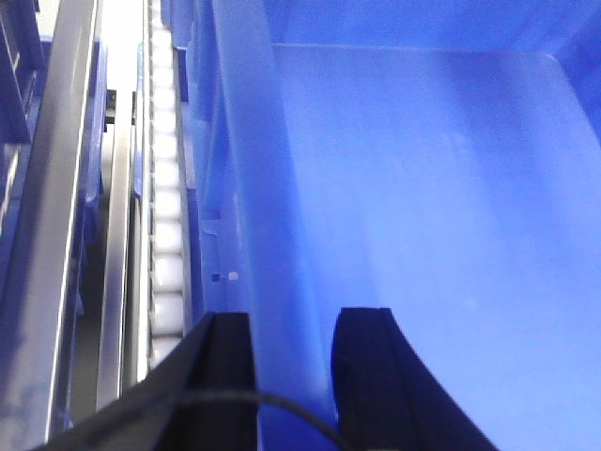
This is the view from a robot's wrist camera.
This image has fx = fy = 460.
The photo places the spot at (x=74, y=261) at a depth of 35 cm.
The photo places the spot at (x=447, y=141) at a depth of 34 cm.
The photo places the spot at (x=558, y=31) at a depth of 37 cm.
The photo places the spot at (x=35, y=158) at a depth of 40 cm.
